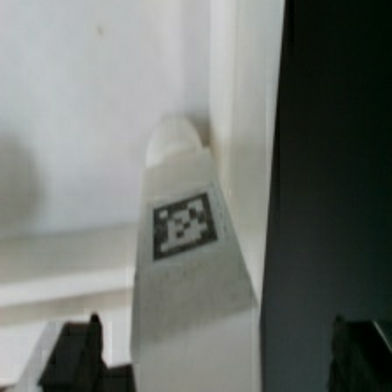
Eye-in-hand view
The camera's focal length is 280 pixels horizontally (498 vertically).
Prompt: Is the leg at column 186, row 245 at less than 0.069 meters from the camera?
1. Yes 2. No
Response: 2.

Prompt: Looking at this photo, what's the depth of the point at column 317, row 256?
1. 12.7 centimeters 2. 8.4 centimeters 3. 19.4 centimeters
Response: 3.

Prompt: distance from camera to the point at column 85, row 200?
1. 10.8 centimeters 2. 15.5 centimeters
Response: 2.

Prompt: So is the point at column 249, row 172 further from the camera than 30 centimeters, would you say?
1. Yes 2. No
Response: 2.

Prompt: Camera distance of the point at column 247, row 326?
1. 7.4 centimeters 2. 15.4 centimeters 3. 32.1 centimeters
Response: 1.

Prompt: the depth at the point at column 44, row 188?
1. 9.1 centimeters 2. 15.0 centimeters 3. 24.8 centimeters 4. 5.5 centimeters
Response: 2.

